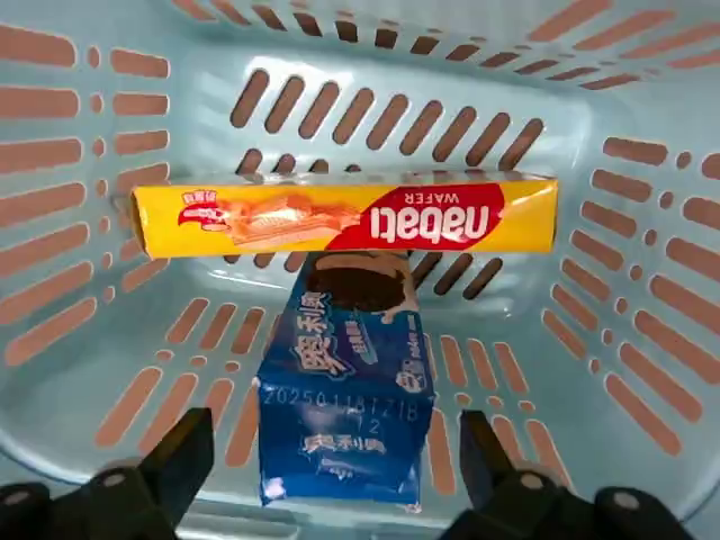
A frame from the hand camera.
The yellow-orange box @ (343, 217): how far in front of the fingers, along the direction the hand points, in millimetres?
51 mm
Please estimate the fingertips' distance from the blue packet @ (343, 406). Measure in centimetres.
1.6 cm
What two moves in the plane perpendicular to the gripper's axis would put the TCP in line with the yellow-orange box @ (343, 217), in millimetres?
left by 1 mm / up by 71 mm
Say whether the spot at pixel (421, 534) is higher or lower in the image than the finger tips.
lower
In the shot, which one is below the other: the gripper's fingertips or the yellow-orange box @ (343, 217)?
the gripper's fingertips
